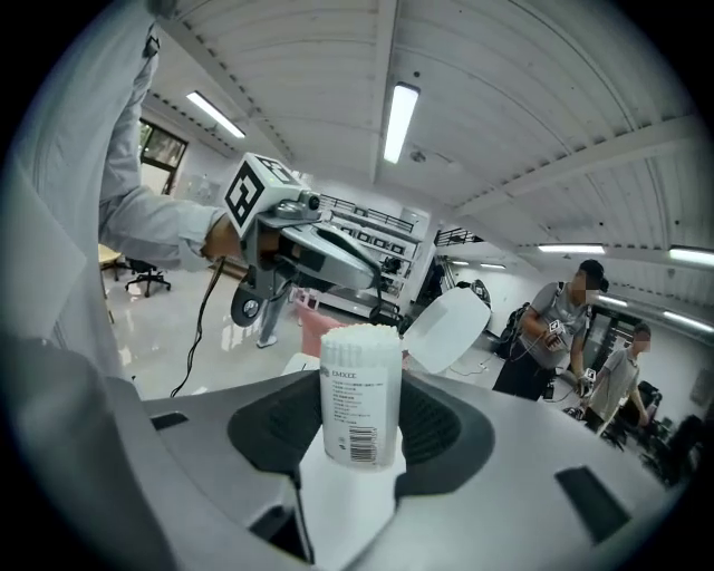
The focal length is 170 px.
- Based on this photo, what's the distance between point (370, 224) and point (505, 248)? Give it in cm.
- Best guess: 349.9 cm.
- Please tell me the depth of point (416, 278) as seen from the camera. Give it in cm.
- About 360.4 cm from the camera.
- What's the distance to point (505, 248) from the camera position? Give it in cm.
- Estimated at 345.9 cm.
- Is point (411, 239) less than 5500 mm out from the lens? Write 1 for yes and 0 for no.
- 1
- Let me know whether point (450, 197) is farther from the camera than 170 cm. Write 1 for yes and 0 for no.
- 1
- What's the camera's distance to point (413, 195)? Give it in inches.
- 133.4 in, roughly.
